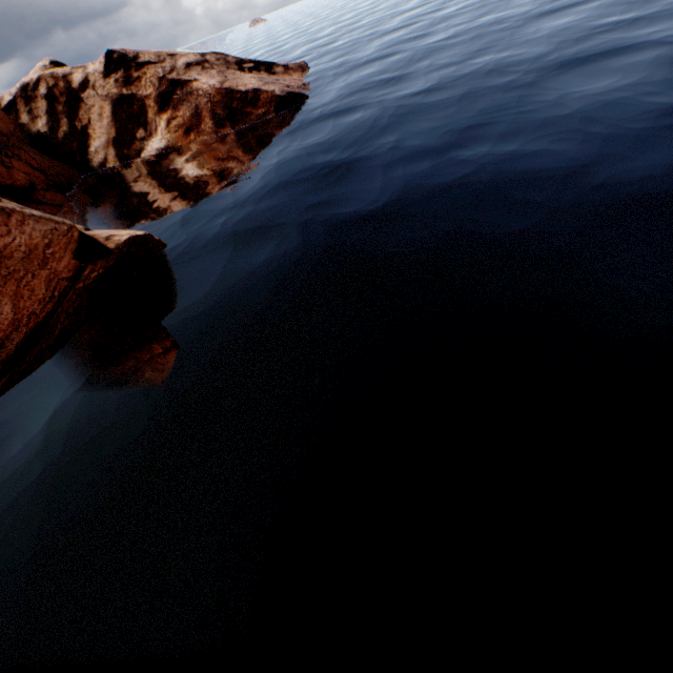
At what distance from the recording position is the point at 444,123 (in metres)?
23.1

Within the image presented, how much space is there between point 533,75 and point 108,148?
150 ft

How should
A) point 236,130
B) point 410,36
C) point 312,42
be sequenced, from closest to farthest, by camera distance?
point 236,130 → point 410,36 → point 312,42

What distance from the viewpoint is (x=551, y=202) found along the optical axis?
1419cm

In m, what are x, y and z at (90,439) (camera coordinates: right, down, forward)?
(-8.73, 3.64, 11.96)

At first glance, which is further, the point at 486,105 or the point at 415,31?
the point at 415,31

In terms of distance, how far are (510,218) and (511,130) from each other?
944 cm

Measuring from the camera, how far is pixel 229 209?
2275 centimetres

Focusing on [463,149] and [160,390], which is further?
[463,149]

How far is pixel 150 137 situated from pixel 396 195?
123ft

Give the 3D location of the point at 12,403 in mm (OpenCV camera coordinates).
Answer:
(-14152, 2913, 14680)

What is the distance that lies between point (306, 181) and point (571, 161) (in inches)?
587

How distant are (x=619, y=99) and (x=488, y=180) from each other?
10107 mm

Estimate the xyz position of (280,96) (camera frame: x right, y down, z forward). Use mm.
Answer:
(-6202, -26487, 37094)

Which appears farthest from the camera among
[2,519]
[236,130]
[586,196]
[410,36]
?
[410,36]

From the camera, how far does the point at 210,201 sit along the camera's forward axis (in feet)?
81.3

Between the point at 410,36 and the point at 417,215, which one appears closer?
the point at 417,215

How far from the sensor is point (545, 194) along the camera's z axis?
14695 mm

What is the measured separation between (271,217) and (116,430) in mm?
13999

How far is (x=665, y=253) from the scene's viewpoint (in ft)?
35.8

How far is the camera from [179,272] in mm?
18719

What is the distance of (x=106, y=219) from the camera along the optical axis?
28.5 meters

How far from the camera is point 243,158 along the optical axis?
30.0 meters
